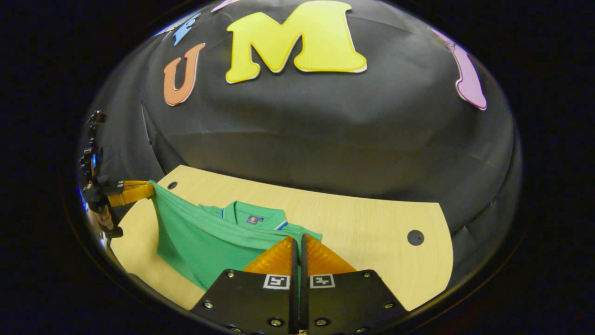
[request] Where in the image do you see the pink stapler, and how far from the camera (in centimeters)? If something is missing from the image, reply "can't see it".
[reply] can't see it
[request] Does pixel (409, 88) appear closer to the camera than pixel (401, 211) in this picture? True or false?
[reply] true
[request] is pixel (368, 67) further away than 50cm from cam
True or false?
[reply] false
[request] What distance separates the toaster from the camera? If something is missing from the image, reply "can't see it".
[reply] can't see it
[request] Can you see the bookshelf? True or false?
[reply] false
